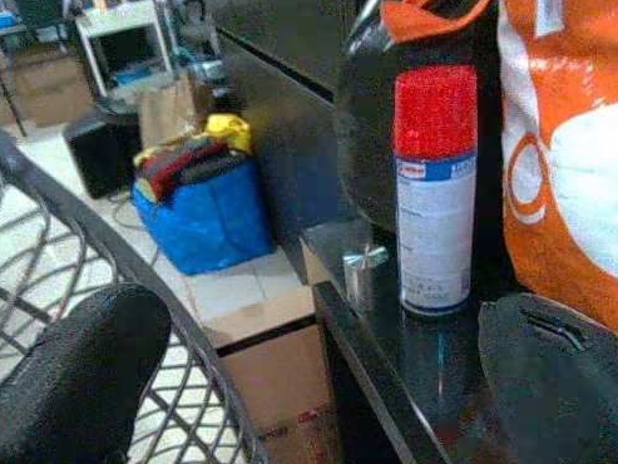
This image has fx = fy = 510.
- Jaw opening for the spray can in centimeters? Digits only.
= 5.7
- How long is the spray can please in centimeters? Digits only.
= 19.0
